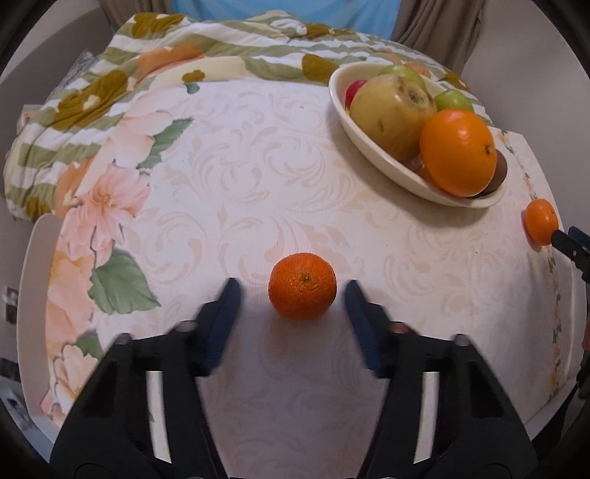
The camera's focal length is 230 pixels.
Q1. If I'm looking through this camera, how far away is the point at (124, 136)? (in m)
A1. 0.177 metres

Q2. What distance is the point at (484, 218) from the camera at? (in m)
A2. 0.164 metres

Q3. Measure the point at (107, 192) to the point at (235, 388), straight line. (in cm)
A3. 18.6 centimetres

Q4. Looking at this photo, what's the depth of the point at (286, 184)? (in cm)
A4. 16.1 centimetres

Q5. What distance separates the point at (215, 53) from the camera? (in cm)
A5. 56.9 centimetres

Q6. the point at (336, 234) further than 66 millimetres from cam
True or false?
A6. true

